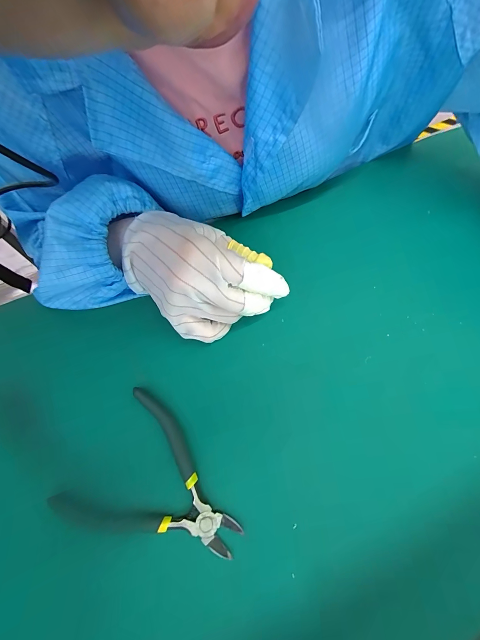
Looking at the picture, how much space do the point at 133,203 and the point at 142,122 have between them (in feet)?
0.191

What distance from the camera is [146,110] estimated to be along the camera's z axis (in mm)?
183

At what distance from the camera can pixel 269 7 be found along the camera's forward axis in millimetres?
144

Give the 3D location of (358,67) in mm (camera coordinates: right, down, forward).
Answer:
(79, -169, 190)

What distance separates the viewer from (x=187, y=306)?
0.669ft

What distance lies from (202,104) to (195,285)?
5.13 inches

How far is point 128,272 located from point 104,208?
0.166 feet

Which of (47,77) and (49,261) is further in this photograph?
(49,261)

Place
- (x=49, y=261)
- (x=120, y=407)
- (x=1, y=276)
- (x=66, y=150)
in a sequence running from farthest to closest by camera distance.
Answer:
1. (x=120, y=407)
2. (x=1, y=276)
3. (x=66, y=150)
4. (x=49, y=261)

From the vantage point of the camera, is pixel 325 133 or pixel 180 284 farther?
pixel 325 133

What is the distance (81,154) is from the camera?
0.798ft

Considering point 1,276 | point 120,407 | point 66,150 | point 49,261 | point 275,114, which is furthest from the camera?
point 120,407

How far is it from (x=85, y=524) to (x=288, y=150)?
457 millimetres

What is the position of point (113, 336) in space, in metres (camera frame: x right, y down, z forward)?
(-0.279, 0.036, 0.620)

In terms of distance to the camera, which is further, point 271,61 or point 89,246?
point 89,246

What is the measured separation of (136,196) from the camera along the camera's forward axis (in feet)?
0.756

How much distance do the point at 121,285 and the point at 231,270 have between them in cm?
10.8

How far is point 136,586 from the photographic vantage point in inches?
14.25

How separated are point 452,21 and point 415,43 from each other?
0.081 ft

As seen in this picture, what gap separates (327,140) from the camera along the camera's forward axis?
8.95 inches

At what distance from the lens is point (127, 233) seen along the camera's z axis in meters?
0.224

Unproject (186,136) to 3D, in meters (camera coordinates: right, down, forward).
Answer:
(-0.038, -0.130, 0.200)

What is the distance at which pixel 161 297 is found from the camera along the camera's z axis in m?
0.212
